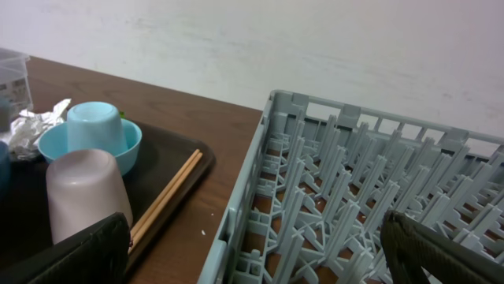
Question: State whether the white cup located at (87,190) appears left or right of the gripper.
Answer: left

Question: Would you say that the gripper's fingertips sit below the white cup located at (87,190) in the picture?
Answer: yes

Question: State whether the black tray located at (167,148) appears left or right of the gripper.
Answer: left

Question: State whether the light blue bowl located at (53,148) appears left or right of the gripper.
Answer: left

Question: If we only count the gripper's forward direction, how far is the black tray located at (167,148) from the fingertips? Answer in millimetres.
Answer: roughly 301 millimetres

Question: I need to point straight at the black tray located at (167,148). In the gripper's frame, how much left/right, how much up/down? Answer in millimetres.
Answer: left 136 millimetres, then down 113 millimetres

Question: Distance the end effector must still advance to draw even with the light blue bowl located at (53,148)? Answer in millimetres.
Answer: roughly 206 millimetres

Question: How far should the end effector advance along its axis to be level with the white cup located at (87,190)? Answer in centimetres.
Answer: roughly 10.4 centimetres

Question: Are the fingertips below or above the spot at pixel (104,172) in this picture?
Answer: below

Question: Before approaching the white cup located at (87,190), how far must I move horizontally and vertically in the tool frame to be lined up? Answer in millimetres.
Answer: left 138 millimetres, then down 56 millimetres

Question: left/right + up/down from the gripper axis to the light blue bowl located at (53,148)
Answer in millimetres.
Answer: left 244 millimetres, then down 67 millimetres

